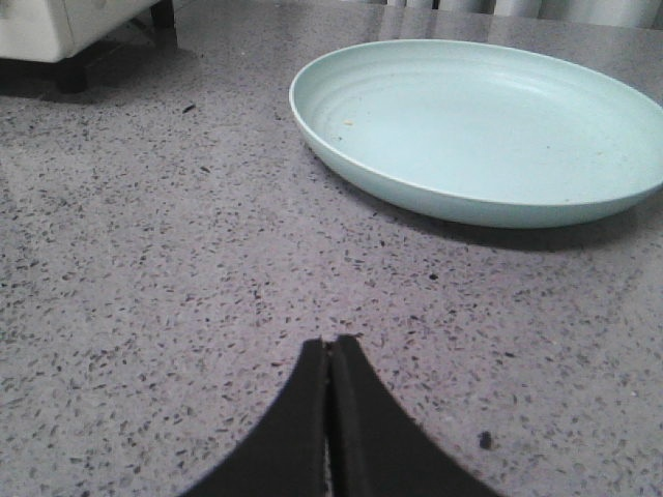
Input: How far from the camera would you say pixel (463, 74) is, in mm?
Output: 349 mm.
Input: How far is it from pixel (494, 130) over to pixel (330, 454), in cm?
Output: 24.5 cm.
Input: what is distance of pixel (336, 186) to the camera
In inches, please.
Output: 9.8 in.
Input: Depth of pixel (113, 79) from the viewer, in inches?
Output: 13.4 in.
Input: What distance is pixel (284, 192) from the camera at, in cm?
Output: 24.4 cm.
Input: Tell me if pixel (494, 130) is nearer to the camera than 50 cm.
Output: Yes.
